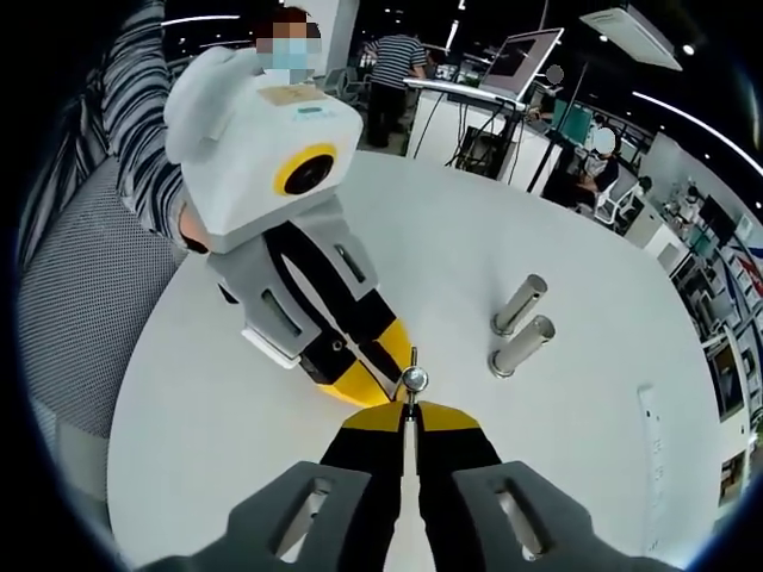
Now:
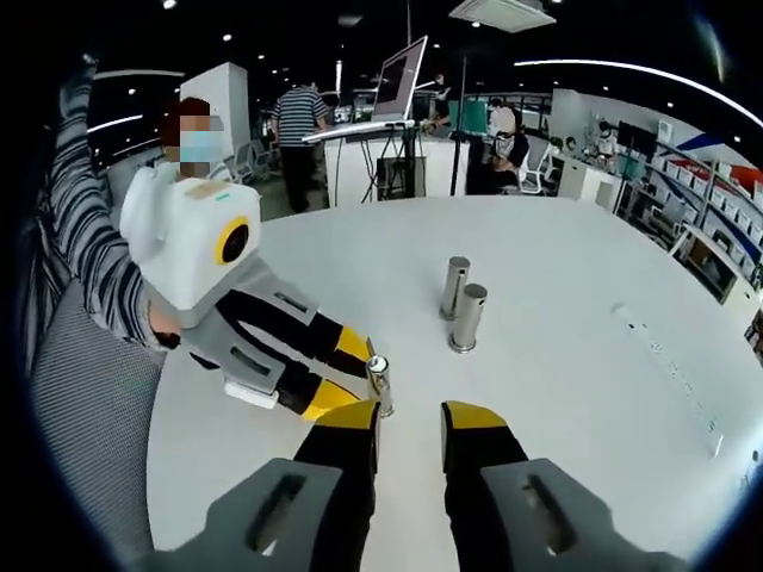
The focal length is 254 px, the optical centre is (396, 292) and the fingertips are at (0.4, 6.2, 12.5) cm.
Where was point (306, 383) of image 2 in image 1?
[338, 358]
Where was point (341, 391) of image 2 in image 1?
[371, 379]
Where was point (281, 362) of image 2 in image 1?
[318, 326]
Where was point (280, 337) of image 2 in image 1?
[323, 298]
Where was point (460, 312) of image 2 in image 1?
[516, 336]
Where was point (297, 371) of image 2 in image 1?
[332, 341]
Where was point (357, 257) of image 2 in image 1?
[427, 225]
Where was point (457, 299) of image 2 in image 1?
[517, 319]
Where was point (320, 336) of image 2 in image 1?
[369, 318]
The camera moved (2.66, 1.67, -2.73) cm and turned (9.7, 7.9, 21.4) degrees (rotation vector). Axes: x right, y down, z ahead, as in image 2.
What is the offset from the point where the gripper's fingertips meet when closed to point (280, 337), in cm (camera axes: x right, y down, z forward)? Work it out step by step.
Same point in image 1: (323, 298)
Lens distortion: too large to triangulate
Depth: about 15.7 cm
Right of the camera: about -7.8 cm
Down from the camera: about 3.1 cm
Offset = (right, down, depth) - fingertips = (-7.8, 3.1, 15.7) - (0.4, 6.2, 12.5) = (-8.2, -3.1, 3.2) cm
Between the fingers? no
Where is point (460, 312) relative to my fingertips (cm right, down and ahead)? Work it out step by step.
Same point in image 1: (516, 336)
Lens distortion: too large to triangulate
Depth: about 20.5 cm
Right of the camera = (x - centre x) * depth / focal length = (460 - 396) * 20.5 / 254 = 5.2 cm
Down from the camera = (y - centre y) * depth / focal length = (312 - 292) * 20.5 / 254 = 1.6 cm
Offset = (right, down, depth) - fingertips = (5.2, 1.6, 20.5) - (0.4, 6.2, 12.5) = (4.8, -4.6, 8.0) cm
Between the fingers? no
